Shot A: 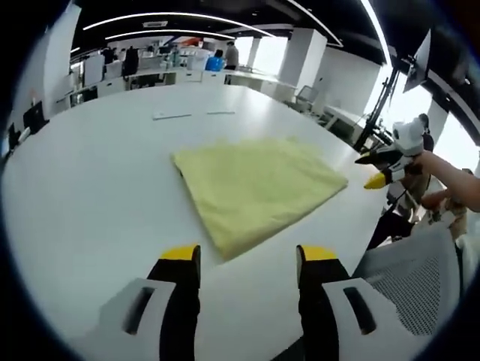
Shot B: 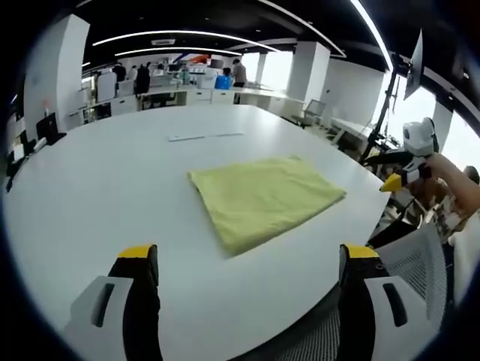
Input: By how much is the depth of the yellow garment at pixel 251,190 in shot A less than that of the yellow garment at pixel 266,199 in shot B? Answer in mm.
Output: 66 mm
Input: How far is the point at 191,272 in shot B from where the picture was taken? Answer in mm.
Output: 184 mm
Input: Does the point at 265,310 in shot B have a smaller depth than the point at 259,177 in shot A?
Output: Yes
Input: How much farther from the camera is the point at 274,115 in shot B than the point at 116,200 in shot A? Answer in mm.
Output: 858 mm
